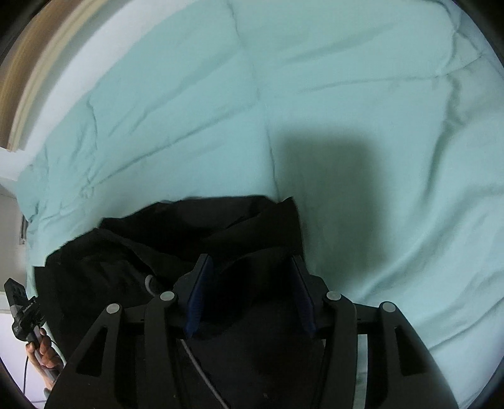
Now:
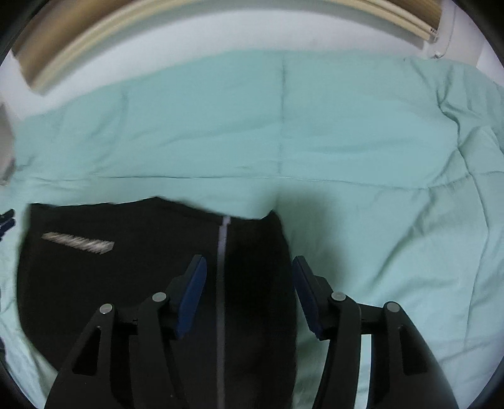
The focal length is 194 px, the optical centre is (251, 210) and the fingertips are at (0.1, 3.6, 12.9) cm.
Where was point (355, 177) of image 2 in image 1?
[355, 76]
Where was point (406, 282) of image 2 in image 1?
[462, 192]
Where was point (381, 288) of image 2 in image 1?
[436, 205]
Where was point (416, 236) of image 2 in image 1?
[456, 129]
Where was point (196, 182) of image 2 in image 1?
[176, 148]
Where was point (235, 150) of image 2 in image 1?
[205, 97]
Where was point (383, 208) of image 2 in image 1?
[404, 103]
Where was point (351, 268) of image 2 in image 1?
[392, 186]
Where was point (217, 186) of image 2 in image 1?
[198, 140]
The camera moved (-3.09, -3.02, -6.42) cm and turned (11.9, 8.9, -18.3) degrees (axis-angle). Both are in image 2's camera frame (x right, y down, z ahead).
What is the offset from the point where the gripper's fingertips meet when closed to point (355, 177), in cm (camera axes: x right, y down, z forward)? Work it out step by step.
In image 1: (355, 76)
Lens distortion: too large to triangulate
Depth ≈ 28.4 cm
Right of the camera ≈ 17.1 cm
Down from the camera ≈ -5.3 cm
From the fingertips = (right, down, depth) - fingertips = (17.1, -5.3, 28.4) - (0.1, 3.6, 12.9) = (17.0, -8.9, 15.5) cm
Between the fingers? no
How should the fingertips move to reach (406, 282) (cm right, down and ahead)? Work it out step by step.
In image 1: (462, 192)
Lens distortion: too large to triangulate
Depth ≈ 20.0 cm
Right of the camera ≈ 22.6 cm
Down from the camera ≈ 10.5 cm
From the fingertips = (right, down, depth) - fingertips = (22.6, 10.5, 20.0) - (0.1, 3.6, 12.9) = (22.5, 6.9, 7.1) cm
Between the fingers? no
